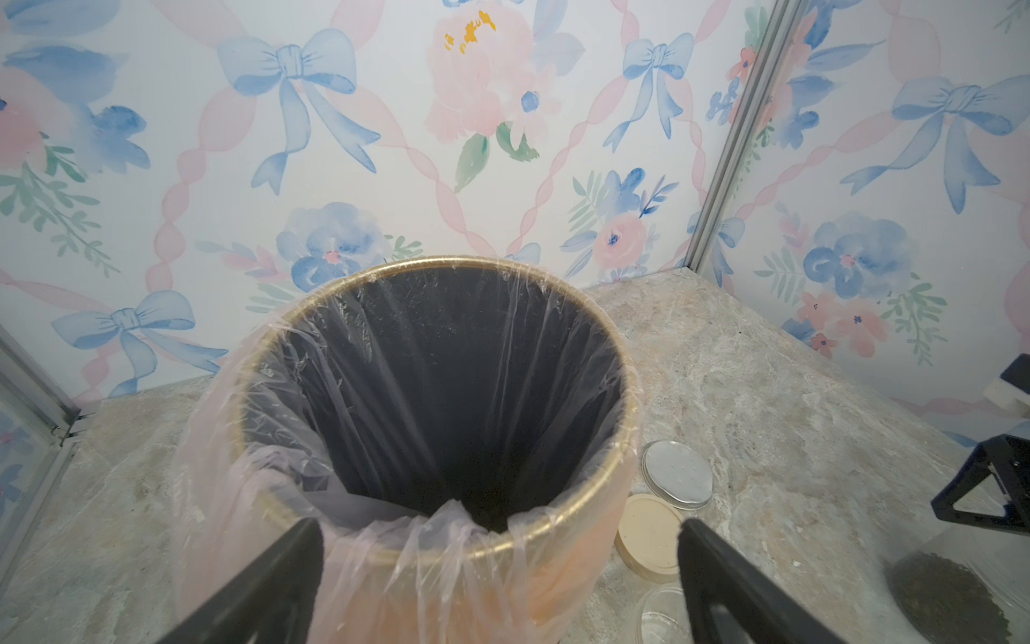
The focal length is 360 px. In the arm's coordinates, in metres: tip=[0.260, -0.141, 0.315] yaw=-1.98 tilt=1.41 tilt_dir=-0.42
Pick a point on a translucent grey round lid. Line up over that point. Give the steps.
Translucent grey round lid: pixel (674, 468)
Spot straight below the gripper: (500, 618)
Gap right in the image ≈ 0.220 m
Gap up in the image ≈ 0.219 m
Image right, in the arm's axes = (cos(yaw), sin(yaw)) = (cos(-1.98), sin(-1.98)) = (-0.398, -0.917)
Image up, in the arm's axes = (-sin(yaw), cos(yaw)) = (0.917, -0.398)
Move = gap right · image right + gap up · image up = 0.220 · (-0.398, -0.917) + 0.219 · (0.917, -0.398) = (0.113, -0.289) m
New position = tip + move = (0.260, -0.141) + (0.113, -0.289) = (0.373, -0.430) m
Distance to move = √(0.113² + (-0.289)²) = 0.310 m
Lined up before the move (within 0.02 m)? 0.310 ≥ 0.02, so no
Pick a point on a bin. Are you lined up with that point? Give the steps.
Bin: pixel (424, 412)
Spot straight below the gripper: (500, 618)
Gap right in the image ≈ -0.068 m
Gap up in the image ≈ 0.170 m
Image right, in the arm's axes = (cos(yaw), sin(yaw)) = (cos(-1.98), sin(-1.98)) = (-0.398, -0.917)
Image up, in the arm's axes = (-sin(yaw), cos(yaw)) = (0.917, -0.398)
Move = gap right · image right + gap up · image up = -0.068 · (-0.398, -0.917) + 0.170 · (0.917, -0.398) = (0.183, -0.005) m
New position = tip + move = (0.260, -0.141) + (0.183, -0.005) = (0.443, -0.146) m
Distance to move = √(0.183² + (-0.005)²) = 0.183 m
Lined up (within 0.02 m)? 0.183 ≥ 0.02, so no
